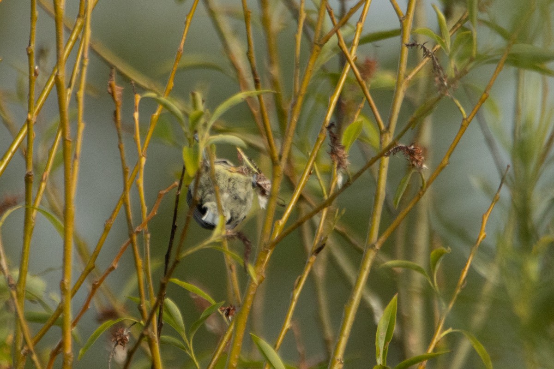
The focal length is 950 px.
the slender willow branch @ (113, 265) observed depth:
28 in
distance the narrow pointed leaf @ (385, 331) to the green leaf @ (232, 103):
8 in
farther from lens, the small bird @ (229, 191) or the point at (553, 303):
the small bird @ (229, 191)
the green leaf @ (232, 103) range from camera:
27 in
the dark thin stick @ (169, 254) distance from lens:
27 in
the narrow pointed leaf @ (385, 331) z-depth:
29 in
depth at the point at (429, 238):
44 in
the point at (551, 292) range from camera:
21 in
